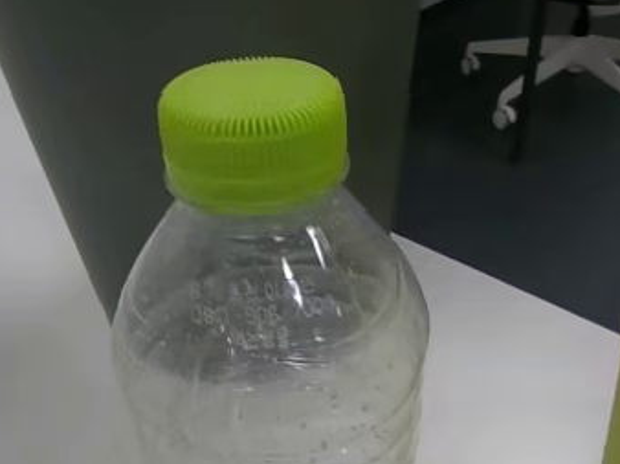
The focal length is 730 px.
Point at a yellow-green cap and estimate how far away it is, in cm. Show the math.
Position in the image: (228, 134)
Endpoints: (160, 135), (345, 135)
Apparent span = 345 - 160 = 185 px
Actual span ~ 3.0 cm
Distance = focal length * actual span / apparent span = 730 * 3.0 / 185 = 11.8 cm
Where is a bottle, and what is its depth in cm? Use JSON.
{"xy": [270, 367], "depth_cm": 12.3}
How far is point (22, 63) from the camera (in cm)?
26.0
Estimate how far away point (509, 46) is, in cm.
233.1
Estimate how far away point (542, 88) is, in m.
2.32
